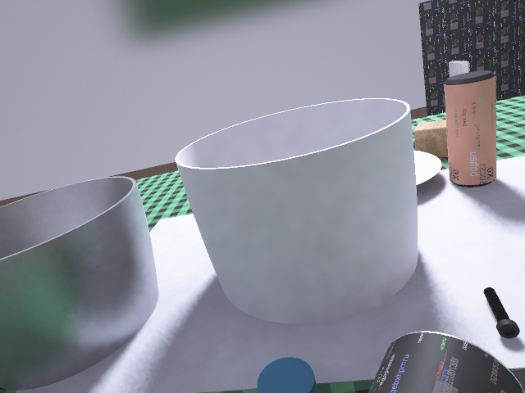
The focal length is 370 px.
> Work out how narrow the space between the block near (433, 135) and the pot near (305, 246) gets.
0.201 metres
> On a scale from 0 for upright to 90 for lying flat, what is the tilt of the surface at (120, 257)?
7 deg
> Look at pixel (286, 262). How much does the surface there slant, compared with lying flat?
88 deg
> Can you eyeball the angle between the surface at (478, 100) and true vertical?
0 deg
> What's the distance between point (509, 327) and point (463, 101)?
0.276 metres
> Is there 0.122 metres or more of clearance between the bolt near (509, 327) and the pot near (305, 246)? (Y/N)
N
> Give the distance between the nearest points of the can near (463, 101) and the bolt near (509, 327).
0.213 metres
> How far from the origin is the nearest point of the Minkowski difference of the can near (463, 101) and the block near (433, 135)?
0.078 metres
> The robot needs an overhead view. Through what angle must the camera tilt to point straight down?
70 deg
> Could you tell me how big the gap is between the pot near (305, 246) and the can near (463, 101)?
0.113 metres
